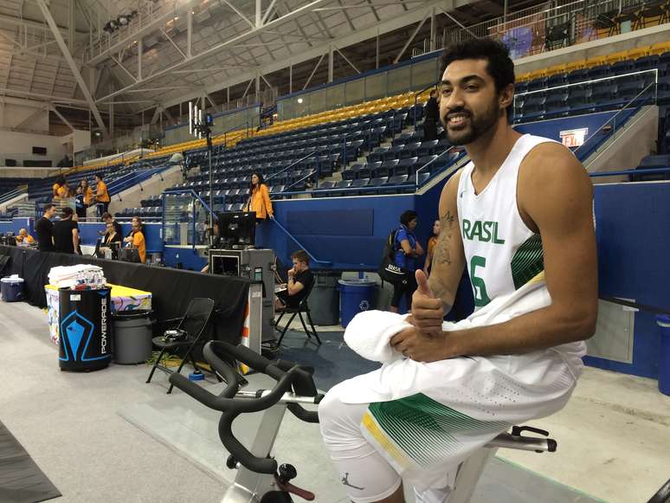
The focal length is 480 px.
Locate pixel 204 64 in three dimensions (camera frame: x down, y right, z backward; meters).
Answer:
(-9.41, -6.56, -24.11)

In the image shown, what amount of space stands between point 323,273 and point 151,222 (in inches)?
211

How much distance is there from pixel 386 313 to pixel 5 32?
30143 millimetres

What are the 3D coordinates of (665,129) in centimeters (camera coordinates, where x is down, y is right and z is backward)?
(-170, 461, -668)

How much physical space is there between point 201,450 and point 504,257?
8.11ft

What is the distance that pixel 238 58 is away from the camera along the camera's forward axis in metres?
23.2

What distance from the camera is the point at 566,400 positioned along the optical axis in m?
1.02

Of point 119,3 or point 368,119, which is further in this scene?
point 119,3

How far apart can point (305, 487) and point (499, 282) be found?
187cm

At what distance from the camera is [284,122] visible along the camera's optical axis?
1817 cm

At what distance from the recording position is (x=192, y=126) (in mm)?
8922

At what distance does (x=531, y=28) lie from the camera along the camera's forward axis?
12227 mm

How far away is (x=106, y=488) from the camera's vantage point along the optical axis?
8.11 ft

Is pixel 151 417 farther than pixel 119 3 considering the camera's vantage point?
No

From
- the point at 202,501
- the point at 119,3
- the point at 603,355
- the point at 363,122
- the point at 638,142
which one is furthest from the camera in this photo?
the point at 119,3

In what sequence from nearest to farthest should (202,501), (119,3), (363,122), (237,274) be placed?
(202,501), (237,274), (363,122), (119,3)

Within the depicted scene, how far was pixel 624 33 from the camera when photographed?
1059 cm

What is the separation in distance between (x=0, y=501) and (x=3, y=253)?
30.5 ft

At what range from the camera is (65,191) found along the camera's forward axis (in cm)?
1398

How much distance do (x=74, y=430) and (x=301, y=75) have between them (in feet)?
78.4

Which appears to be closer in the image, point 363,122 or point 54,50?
point 363,122

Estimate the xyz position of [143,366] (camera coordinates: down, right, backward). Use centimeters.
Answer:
(114, -190, -476)

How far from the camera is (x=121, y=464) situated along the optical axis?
2.73 metres
